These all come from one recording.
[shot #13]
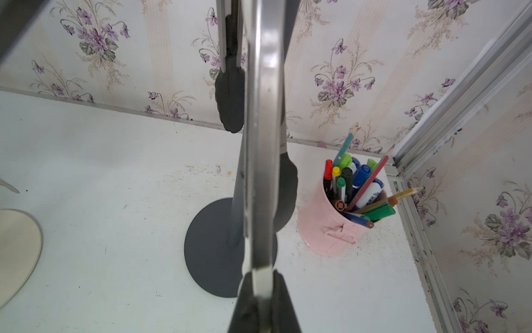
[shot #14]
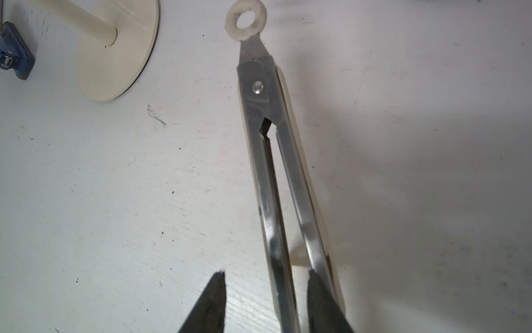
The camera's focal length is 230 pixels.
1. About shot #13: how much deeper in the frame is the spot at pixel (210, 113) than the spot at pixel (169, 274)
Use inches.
Along the optical axis, the spot at pixel (210, 113) lies beyond the spot at pixel (169, 274) by 7.5 inches.
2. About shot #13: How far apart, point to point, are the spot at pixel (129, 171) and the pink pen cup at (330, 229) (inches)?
In the real scene, the spot at pixel (129, 171) and the pink pen cup at (330, 229) are separated by 13.4 inches, point to point.
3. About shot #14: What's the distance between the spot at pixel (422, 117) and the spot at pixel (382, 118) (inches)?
A straight line from the spot at pixel (422, 117) to the spot at pixel (382, 118) would be 0.8 inches long.
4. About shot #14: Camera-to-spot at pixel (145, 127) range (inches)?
The spot at pixel (145, 127) appears at a camera distance of 8.7 inches.
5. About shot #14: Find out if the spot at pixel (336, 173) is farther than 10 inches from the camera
no
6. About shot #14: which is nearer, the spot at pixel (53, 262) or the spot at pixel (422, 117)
Of the spot at pixel (53, 262) and the spot at pixel (422, 117), the one in front from the camera's view is the spot at pixel (422, 117).
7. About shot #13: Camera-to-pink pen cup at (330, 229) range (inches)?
The distance from the camera to the pink pen cup at (330, 229) comes out to 12.6 inches.
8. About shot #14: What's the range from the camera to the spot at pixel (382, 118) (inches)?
The depth of the spot at pixel (382, 118) is 5.4 inches.
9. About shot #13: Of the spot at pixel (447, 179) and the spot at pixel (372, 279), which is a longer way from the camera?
Comparing the spot at pixel (372, 279) and the spot at pixel (447, 179), the more distant object is the spot at pixel (447, 179).
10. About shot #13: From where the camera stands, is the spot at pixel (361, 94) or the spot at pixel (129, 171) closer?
Comparing the spot at pixel (361, 94) with the spot at pixel (129, 171), the nearer to the camera is the spot at pixel (129, 171).
